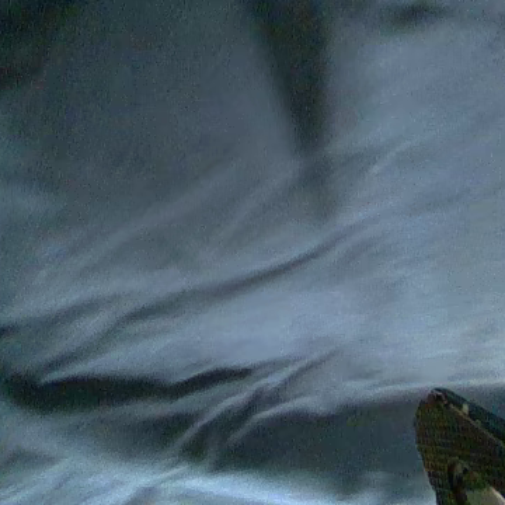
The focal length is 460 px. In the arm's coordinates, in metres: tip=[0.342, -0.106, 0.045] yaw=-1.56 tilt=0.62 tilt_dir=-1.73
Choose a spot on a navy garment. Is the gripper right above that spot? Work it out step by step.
Navy garment: at (174, 216)
Spot straight below the gripper: (92, 284)
Error right in the picture ≈ 0.029 m
Error up in the picture ≈ 0.015 m
Picture right, in the arm's axes = (cos(yaw), sin(yaw)) = (cos(-1.56), sin(-1.56)) = (0.011, -1.000)
Picture up, in the arm's axes = (-sin(yaw), cos(yaw)) = (1.000, 0.011)
Move = error right * picture right + error up * picture up = 0.029 * (0.011, -1.000) + 0.015 * (1.000, 0.011) = (0.015, -0.029) m
Target = tip + move = (0.342, -0.106) + (0.015, -0.029) = (0.357, -0.135) m
Length of the move = sqrt(0.015^2 + (-0.029)^2) = 0.033 m
Lined up (within 0.02 m)? 0.033 >= 0.02, so no
